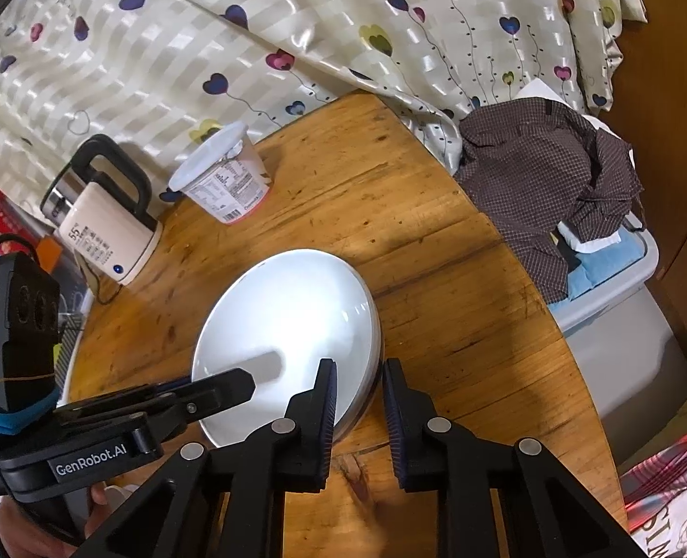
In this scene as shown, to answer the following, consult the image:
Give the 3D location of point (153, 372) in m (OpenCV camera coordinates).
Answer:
(-0.212, 0.101, 0.273)

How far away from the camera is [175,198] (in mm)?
534

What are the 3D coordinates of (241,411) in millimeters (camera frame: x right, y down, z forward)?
(-59, 75, 152)

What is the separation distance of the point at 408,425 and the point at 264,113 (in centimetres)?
58.1

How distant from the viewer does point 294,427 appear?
76mm

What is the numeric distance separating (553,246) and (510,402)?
0.420 meters

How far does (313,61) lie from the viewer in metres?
0.352

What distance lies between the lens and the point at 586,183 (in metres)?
0.339

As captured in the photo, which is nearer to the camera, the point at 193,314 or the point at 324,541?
the point at 324,541

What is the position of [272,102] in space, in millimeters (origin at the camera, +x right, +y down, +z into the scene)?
(-138, -334, 485)

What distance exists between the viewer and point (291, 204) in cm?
31.2

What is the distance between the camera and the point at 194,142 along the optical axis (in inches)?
18.87

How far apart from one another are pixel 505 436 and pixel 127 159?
0.564 m

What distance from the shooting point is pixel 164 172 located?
18.79 inches

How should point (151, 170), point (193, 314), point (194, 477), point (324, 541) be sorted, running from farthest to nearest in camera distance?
point (151, 170)
point (193, 314)
point (324, 541)
point (194, 477)

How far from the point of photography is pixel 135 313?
0.367 m

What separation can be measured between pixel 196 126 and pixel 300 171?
312 mm

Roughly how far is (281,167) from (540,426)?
0.392 meters

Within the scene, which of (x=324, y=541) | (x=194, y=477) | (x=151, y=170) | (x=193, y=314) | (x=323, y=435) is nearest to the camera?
(x=194, y=477)

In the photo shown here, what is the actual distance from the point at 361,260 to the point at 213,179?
0.628 ft

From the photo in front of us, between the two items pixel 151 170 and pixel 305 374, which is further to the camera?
pixel 151 170

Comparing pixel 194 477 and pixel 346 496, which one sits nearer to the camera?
pixel 194 477

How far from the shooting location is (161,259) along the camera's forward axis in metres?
0.415
